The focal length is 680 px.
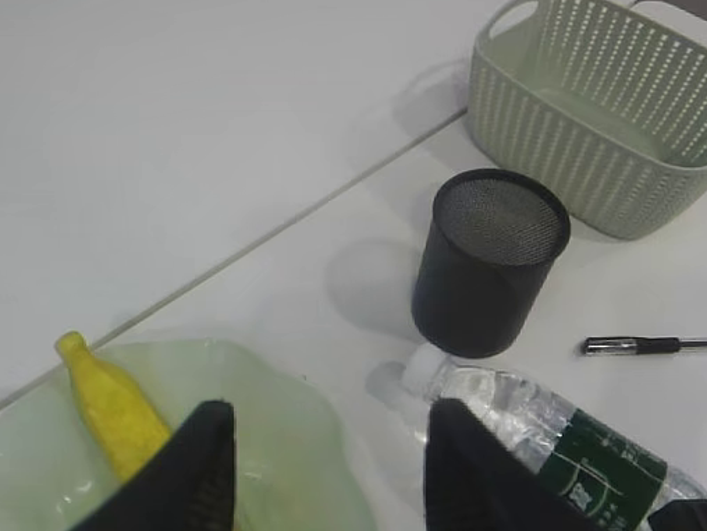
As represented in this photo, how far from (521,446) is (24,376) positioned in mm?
314

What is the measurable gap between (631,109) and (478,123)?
0.147 metres

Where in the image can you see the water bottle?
(568,445)

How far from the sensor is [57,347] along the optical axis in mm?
349

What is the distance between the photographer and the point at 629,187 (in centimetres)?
50.1

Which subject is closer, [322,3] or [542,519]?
[542,519]

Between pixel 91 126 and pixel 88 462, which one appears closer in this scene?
pixel 88 462

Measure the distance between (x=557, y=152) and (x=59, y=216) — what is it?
38.7 cm

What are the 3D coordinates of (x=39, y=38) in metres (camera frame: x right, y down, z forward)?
(-0.310, -0.224, 0.667)

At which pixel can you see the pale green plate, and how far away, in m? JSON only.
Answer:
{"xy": [10, 473], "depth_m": 0.364}

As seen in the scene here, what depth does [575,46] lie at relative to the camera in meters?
0.632

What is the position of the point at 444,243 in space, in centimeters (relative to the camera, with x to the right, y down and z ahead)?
(5.4, -1.3, 41.1)

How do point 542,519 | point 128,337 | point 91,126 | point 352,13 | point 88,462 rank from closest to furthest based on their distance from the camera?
point 542,519
point 88,462
point 128,337
point 91,126
point 352,13

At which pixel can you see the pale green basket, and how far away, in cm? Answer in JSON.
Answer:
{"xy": [610, 109], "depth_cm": 64.2}

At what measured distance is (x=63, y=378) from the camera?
382 mm

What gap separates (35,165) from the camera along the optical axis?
0.560 metres

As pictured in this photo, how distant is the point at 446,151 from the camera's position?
60.9 cm

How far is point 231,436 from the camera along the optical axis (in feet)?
0.375

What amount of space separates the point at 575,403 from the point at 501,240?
126 mm

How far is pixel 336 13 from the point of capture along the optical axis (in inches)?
28.80

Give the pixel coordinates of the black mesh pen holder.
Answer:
[491, 264]

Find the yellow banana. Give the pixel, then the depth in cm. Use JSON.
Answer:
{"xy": [117, 404], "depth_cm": 37.3}
